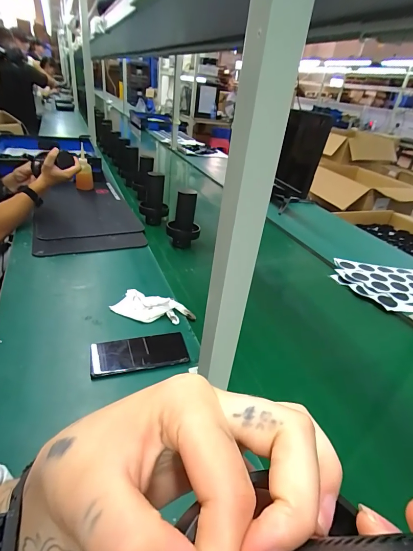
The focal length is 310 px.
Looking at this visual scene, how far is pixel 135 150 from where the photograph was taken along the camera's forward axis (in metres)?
1.176

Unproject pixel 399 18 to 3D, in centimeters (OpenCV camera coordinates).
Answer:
(38.1, -50.6, 61.0)

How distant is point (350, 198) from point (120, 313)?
4.988 feet

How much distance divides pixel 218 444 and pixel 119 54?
2.724 metres

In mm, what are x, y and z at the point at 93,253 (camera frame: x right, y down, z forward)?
(-291, -56, 797)

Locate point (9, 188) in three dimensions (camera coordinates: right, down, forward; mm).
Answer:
(-602, -265, 947)

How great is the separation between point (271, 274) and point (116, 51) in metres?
2.271

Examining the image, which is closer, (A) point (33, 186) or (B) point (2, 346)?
(B) point (2, 346)

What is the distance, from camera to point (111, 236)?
2.842ft

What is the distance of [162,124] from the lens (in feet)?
7.324

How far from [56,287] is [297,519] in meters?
0.675

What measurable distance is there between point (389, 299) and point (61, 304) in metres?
0.758

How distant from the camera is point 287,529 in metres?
0.096

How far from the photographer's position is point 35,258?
0.738m

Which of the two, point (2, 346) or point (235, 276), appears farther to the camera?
point (2, 346)

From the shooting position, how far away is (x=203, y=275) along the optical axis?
777 millimetres

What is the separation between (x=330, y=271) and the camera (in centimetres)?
87.6

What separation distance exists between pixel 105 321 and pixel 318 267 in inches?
23.45

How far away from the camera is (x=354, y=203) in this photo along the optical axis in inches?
67.42

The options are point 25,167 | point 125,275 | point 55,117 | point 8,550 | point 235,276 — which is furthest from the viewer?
point 55,117

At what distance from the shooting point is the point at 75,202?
104.2 centimetres

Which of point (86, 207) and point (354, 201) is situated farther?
point (354, 201)

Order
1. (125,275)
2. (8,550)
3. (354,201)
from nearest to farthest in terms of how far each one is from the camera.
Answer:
(8,550) → (125,275) → (354,201)
